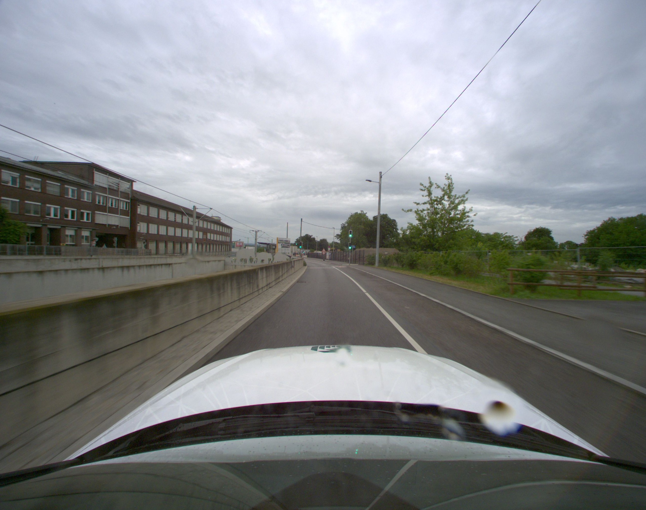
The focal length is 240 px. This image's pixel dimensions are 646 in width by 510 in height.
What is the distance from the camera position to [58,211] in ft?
135

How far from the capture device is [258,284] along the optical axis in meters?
8.35

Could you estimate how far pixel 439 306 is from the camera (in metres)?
6.87

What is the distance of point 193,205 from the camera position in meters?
29.6

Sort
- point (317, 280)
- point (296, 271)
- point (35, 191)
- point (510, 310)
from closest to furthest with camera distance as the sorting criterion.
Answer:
1. point (510, 310)
2. point (317, 280)
3. point (296, 271)
4. point (35, 191)

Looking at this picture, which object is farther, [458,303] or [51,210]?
[51,210]

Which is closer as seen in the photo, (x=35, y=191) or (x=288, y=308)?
(x=288, y=308)

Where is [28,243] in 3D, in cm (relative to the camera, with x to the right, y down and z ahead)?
(-4754, -163, 3841)

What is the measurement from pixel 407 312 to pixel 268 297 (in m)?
4.35

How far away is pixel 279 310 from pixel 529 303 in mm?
7139

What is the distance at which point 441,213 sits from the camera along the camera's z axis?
33.5 m

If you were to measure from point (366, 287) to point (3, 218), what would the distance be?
174 ft

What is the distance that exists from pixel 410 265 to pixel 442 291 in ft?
44.3

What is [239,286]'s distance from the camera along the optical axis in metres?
6.52

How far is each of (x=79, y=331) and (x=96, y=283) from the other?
13.9 metres

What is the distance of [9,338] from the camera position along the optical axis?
5.86 feet

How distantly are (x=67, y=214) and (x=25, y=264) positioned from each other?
35.2 m

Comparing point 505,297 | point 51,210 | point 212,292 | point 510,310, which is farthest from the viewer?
point 51,210

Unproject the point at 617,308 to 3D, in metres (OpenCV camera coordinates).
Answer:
(7.77, 1.46, 6.49)

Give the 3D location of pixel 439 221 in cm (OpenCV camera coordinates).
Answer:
(1552, -440, 3356)

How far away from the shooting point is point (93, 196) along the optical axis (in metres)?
46.9

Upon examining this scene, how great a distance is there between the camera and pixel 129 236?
5730cm
